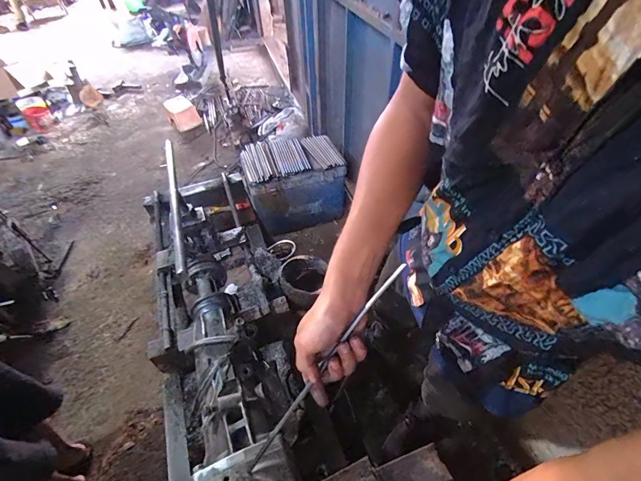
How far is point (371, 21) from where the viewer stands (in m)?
1.398

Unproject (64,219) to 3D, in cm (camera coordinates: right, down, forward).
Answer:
(-157.4, -12.6, 205.7)

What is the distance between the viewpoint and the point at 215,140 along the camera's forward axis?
2.528 metres

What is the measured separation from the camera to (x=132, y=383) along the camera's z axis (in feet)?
4.499

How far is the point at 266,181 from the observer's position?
1561 mm

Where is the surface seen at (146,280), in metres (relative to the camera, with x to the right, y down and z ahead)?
(-0.889, 0.206, 1.709)

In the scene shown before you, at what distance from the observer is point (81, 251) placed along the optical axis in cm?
185.8

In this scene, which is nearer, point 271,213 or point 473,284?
point 473,284

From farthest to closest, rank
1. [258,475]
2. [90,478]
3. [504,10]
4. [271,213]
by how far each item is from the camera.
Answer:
[271,213] → [90,478] → [258,475] → [504,10]

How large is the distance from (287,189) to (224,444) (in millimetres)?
1253

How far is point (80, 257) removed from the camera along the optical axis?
183.1cm

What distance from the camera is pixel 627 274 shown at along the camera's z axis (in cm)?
20.3

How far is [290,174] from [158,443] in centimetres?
118.8

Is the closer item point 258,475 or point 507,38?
point 507,38

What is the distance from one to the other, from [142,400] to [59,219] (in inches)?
55.38

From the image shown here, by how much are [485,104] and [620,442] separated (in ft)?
1.010

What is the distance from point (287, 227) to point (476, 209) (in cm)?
148.9

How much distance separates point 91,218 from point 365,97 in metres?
1.755

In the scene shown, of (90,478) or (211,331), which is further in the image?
(90,478)

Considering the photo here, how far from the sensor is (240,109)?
106.07 inches

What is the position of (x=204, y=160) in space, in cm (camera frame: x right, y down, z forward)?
(-81.3, -55.9, 234.8)

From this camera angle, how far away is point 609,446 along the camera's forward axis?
0.955 ft

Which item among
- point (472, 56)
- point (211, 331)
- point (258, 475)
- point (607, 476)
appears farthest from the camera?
point (211, 331)
